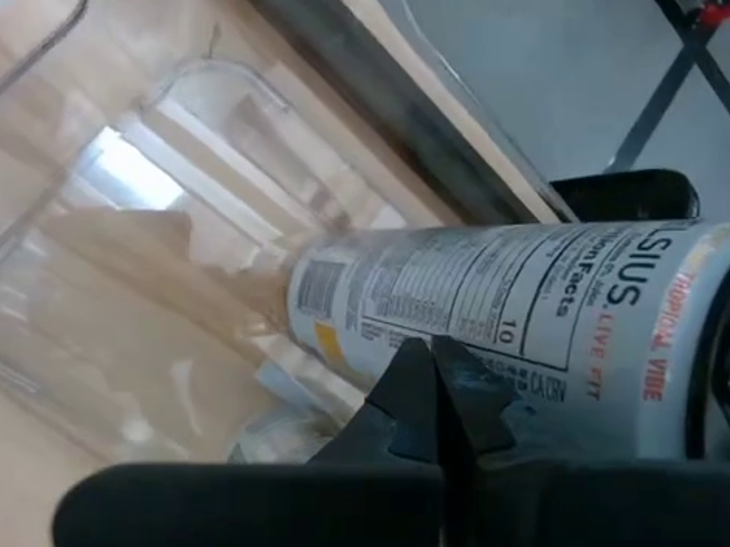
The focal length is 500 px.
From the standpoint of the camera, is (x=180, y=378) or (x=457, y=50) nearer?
(x=180, y=378)

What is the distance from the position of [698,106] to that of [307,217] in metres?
1.77

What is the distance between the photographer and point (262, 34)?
0.667ft

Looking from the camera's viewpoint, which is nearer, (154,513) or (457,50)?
(154,513)

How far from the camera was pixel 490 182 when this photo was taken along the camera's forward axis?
0.769 feet

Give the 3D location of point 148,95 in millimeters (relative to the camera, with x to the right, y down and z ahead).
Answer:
(-81, -66, 188)

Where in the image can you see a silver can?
(568, 329)

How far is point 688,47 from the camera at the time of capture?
59.33 inches

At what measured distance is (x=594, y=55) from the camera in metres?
1.36

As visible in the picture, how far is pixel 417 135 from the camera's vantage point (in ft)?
0.75

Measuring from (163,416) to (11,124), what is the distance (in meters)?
0.12

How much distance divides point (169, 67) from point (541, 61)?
51.61 inches

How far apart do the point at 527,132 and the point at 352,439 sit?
134.9 cm

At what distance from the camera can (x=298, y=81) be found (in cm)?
21.0

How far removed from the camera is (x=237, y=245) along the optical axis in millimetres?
205

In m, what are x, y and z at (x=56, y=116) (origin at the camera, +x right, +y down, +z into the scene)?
(-0.108, -0.055, 0.177)

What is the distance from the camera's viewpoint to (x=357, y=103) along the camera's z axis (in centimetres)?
22.0

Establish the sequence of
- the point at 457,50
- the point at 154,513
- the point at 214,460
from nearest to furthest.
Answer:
1. the point at 154,513
2. the point at 214,460
3. the point at 457,50
